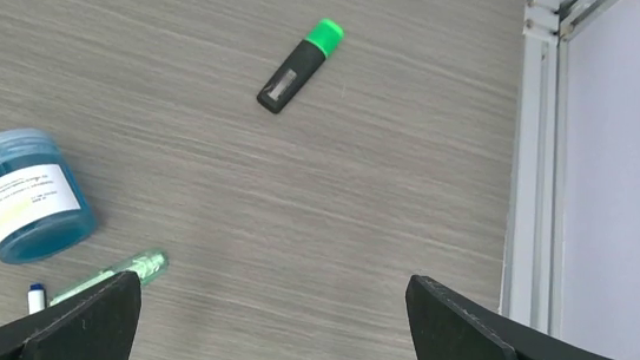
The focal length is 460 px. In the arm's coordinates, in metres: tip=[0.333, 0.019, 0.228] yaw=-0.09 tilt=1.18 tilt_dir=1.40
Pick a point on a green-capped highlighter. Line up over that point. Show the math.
Green-capped highlighter: at (297, 69)
Where the gripper would land: (224, 330)
Gap right in the image: about 0.054 m
Gap up in the image: about 0.225 m
Image right, in the arm's axes = (cos(yaw), sin(yaw)) = (cos(-0.09), sin(-0.09)) = (0.996, -0.090)
Image up, in the arm's axes = (-sin(yaw), cos(yaw)) = (0.090, 0.996)
Move = gap right * image right + gap up * image up = 0.054 * (0.996, -0.090) + 0.225 * (0.090, 0.996) = (0.074, 0.219) m
Goal = tip + move = (0.333, 0.019) + (0.074, 0.219) = (0.407, 0.238) m
Length of the move = sqrt(0.074^2 + 0.219^2) = 0.231 m
Already lined up (within 0.02 m)? 0.231 >= 0.02, so no
